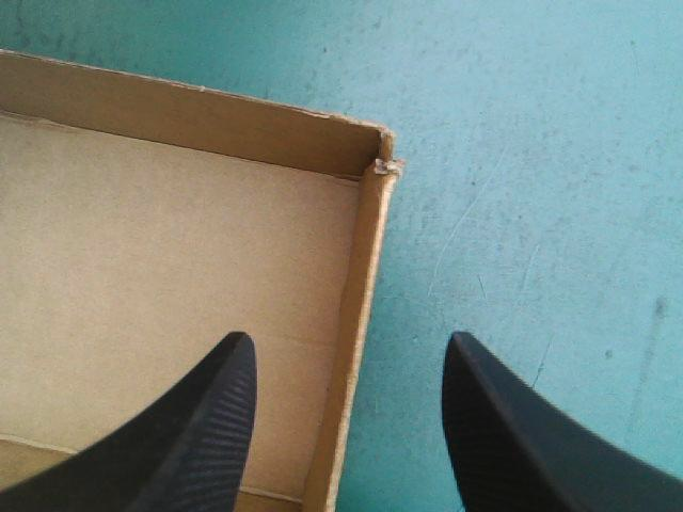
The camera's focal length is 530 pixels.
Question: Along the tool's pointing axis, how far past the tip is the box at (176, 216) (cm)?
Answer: 17.6

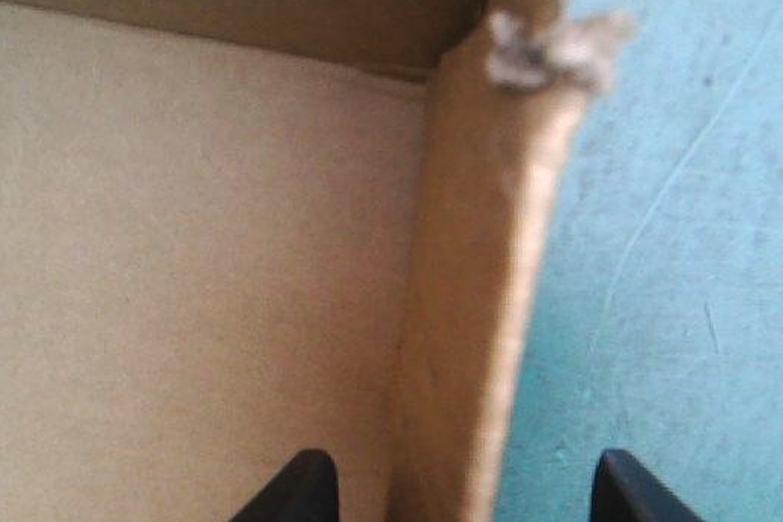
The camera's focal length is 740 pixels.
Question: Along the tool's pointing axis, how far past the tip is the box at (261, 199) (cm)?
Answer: 6.4

